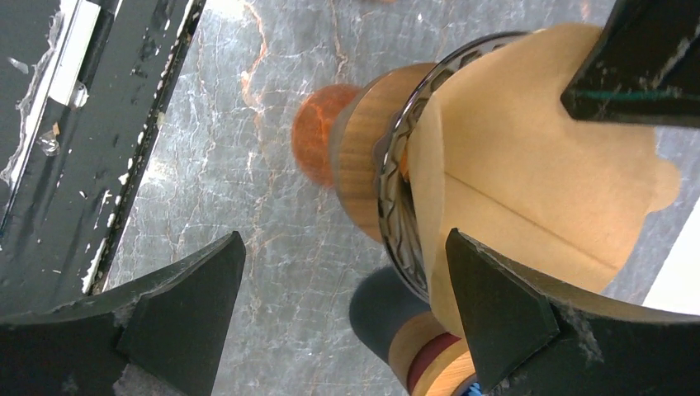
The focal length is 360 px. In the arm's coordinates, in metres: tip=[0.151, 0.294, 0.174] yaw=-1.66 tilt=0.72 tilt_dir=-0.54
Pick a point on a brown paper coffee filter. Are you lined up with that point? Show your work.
Brown paper coffee filter: pixel (547, 183)
Where the gripper would land if it went straight down: (274, 173)
Error right in the image ≈ 0.075 m
Error up in the image ≈ 0.025 m (measured in the arm's xy plane; from this camera angle, the point appears below the landing spot)
Image right, in the arm's axes = (cos(yaw), sin(yaw)) = (cos(-1.66), sin(-1.66)) = (-0.089, -0.996)
Image up, in the arm's axes = (-sin(yaw), cos(yaw)) = (0.996, -0.089)
Move = error right × image right + error up × image up = 0.075 × (-0.089, -0.996) + 0.025 × (0.996, -0.089) = (0.018, -0.077) m
Goal = tip + move = (0.151, 0.294) + (0.018, -0.077) = (0.169, 0.217) m
Distance to move = √(0.018² + (-0.077)²) = 0.079 m
Lined up (within 0.02 m)? 0.079 ≥ 0.02, so no
